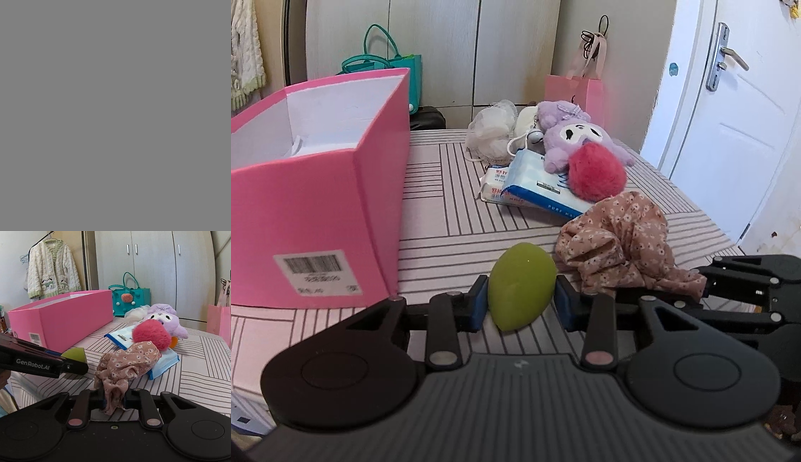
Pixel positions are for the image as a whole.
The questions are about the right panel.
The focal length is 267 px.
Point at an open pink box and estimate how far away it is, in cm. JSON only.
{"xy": [320, 178], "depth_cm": 8.8}
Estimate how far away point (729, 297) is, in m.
0.14
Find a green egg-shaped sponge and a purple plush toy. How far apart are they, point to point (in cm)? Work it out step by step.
Green egg-shaped sponge: at (521, 284), depth: about 14.1 cm
Purple plush toy: at (581, 137), depth: about 26.0 cm
Gap across the image: about 13.6 cm
Depth gap = 26.0 - 14.1 = 11.9 cm
Total distance = sqrt(gap across the image^2 + depth gap^2) = sqrt(13.6^2 + 11.9^2) = 18.1 cm
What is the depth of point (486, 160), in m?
0.33
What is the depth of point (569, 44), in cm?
91.8
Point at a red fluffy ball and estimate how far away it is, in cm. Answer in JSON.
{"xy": [595, 172], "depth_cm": 21.8}
